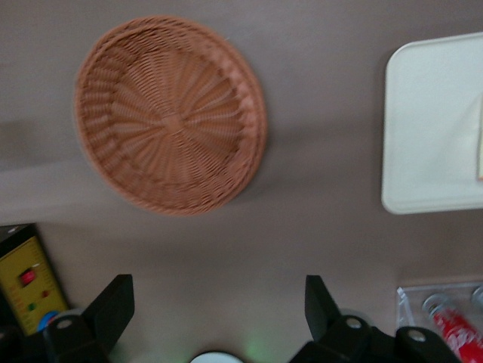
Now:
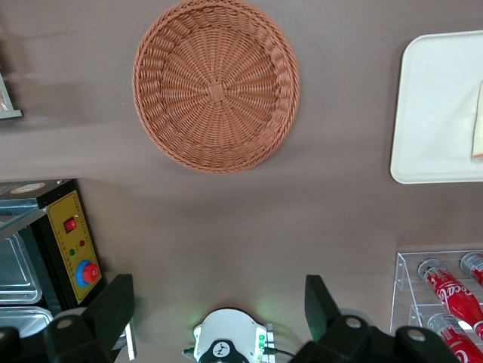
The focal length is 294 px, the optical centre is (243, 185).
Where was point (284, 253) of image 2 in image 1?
[270, 293]
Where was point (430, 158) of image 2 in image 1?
[428, 183]
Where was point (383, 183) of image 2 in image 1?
[374, 213]
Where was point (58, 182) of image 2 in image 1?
[11, 231]
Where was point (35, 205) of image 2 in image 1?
out of view
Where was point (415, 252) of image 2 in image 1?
[418, 286]
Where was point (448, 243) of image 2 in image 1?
[456, 276]
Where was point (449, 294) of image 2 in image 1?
[460, 343]
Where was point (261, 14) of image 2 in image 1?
[211, 33]
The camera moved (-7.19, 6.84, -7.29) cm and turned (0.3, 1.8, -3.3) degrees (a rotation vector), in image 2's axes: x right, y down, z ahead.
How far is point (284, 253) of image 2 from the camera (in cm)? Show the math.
In image 1: (270, 293)
Lens distortion: small
Corrected for the turn = (270, 293) rotated by (-0.3, -1.8, 3.3) degrees = (254, 296)
Shift in y = 296 − 253 = 43 px
Pixels from centre = 296 − 185 = 111 px
Depth = (focal length × move down − pixels from centre × move ahead) ÷ shift = (294 × 6.84 − 111 × (-7.29)) ÷ 43 = (2010.96 − (-809.19)) ÷ 43 = 2820.15 ÷ 43 = 65.6 cm
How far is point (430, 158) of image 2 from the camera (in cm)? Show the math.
In image 1: (428, 183)
Lens distortion: small
Corrected for the turn = (428, 183) rotated by (-0.3, -1.8, 3.3) degrees = (415, 195)
Shift in y = 195 − 158 = 37 px
Pixels from centre = 195 − 185 = 10 px
Depth = (focal length × move down − pixels from centre × move ahead) ÷ shift = (294 × 6.84 − 10 × (-7.29)) ÷ 37 = (2010.96 − (-72.9)) ÷ 37 = 2083.86 ÷ 37 = 56.3 cm
